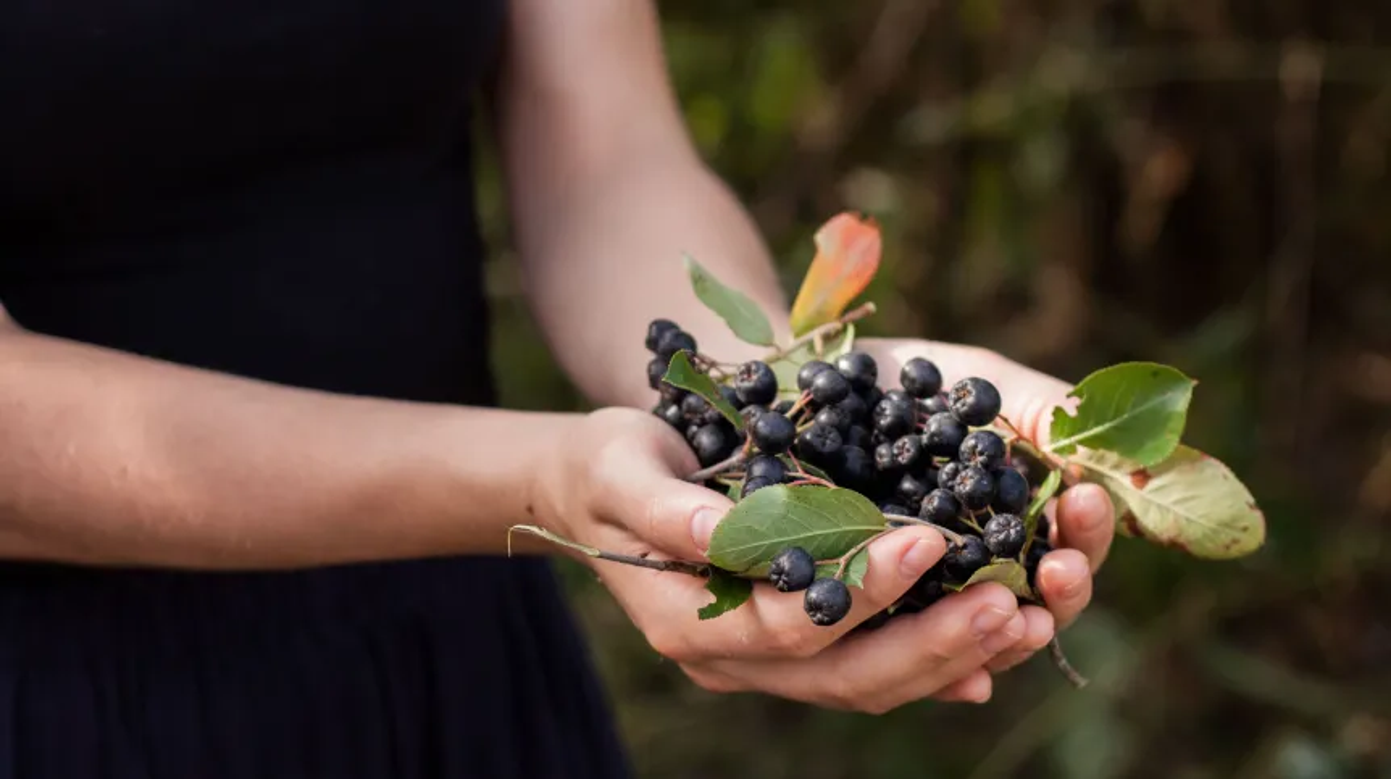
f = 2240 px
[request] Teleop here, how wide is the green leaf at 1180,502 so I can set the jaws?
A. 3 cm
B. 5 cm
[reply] A
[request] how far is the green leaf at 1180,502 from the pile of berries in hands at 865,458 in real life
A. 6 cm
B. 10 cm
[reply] B
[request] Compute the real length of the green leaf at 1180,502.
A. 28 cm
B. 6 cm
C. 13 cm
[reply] B
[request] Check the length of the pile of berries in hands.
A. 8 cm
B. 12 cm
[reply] B
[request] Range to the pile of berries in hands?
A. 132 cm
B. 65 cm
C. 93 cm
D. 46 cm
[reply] B
